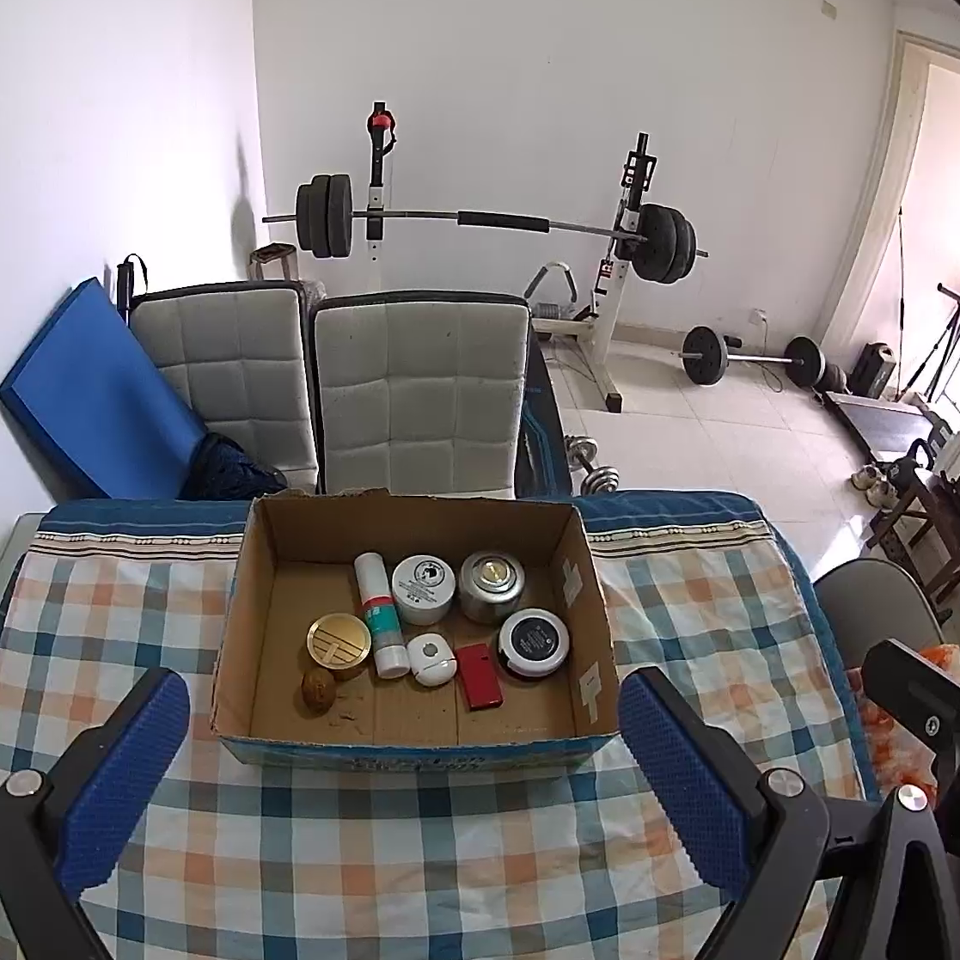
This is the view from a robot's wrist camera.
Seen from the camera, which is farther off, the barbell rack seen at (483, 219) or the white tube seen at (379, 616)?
barbell rack

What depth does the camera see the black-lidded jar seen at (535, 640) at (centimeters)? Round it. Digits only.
51

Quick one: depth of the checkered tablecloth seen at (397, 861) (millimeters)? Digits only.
392

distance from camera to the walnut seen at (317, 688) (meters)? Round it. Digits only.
0.47

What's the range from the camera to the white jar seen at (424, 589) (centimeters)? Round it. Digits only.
54

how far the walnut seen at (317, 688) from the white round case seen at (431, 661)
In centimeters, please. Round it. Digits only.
12

